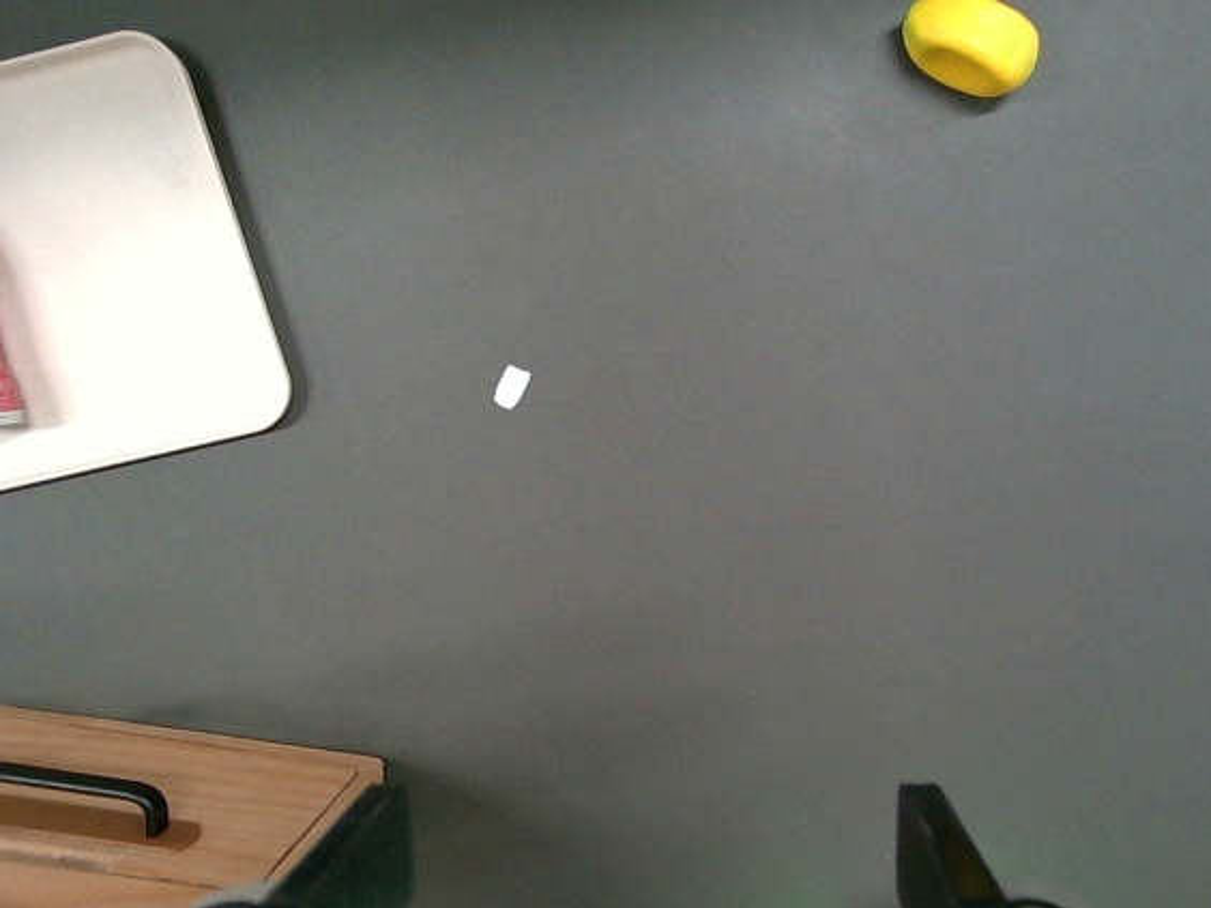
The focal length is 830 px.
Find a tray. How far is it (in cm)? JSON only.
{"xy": [108, 258], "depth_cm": 57.3}
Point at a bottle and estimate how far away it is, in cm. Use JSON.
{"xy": [11, 391], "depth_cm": 58.8}
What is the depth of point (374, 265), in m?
0.577
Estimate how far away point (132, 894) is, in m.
0.476
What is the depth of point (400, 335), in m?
0.587
